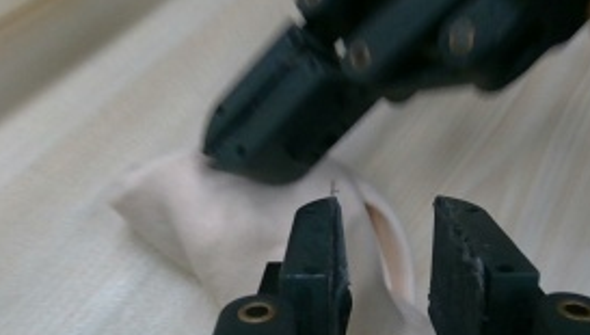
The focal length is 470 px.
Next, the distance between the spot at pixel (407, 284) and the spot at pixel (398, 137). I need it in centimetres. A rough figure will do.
Approx. 6 centimetres
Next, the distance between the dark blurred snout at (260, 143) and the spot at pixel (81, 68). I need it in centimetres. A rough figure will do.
Approx. 10 centimetres
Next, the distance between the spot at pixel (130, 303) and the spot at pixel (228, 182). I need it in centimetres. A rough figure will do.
Approx. 5 centimetres
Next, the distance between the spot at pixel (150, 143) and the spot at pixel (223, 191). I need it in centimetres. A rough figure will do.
Approx. 5 centimetres
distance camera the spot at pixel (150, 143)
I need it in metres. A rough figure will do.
Approx. 0.16 metres
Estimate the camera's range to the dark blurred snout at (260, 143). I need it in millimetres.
Approx. 112 millimetres
